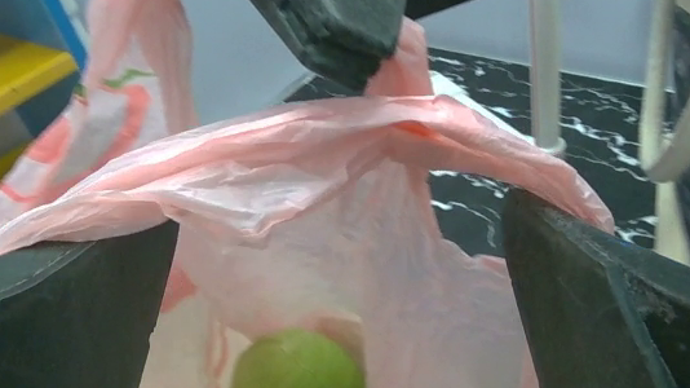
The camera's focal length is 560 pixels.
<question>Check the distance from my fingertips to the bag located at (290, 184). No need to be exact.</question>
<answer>4 centimetres</answer>
